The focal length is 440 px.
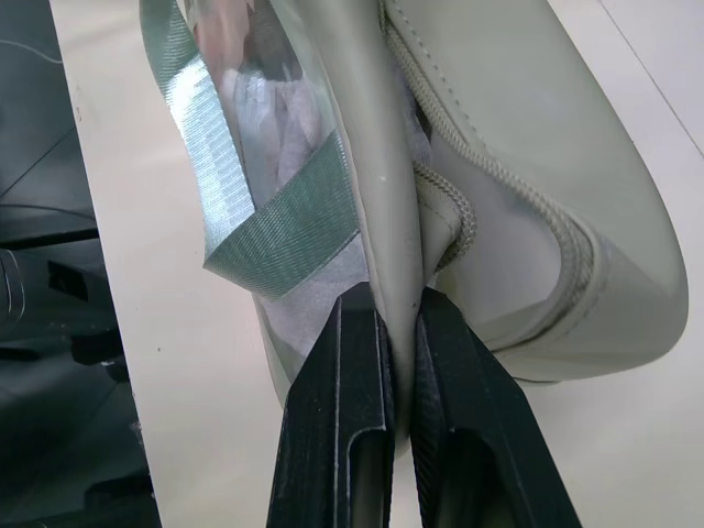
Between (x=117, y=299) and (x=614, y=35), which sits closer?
(x=117, y=299)

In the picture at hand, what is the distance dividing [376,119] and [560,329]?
5.4 cm

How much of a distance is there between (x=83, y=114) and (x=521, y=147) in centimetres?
26.1

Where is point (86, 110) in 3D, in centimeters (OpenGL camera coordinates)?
(-15.6, 9.2, -25.8)

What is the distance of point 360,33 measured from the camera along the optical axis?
0.077 metres

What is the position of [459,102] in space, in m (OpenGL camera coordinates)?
(0.025, 0.036, -0.096)

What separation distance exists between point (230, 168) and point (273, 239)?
0.220 ft

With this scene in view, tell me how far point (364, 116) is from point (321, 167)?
0.070 ft

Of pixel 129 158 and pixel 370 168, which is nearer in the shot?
pixel 370 168

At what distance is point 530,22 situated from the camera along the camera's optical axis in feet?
0.348

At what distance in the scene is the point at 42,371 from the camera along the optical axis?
2.853 feet

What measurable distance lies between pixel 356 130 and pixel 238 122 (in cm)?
11.2

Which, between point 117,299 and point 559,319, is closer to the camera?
point 559,319

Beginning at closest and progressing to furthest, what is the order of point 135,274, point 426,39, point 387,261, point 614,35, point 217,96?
point 387,261, point 426,39, point 217,96, point 135,274, point 614,35

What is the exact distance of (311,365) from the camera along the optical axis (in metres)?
0.065

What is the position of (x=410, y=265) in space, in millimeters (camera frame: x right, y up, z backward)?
(11, 0, -72)

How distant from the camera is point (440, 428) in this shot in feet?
0.196

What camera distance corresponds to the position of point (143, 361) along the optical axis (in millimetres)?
214

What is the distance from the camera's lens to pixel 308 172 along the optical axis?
0.099m

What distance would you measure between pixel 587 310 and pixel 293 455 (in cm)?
6.1

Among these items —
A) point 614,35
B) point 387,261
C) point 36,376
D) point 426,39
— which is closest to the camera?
point 387,261

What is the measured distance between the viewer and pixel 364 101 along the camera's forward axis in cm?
7.5

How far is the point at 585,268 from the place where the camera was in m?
0.081
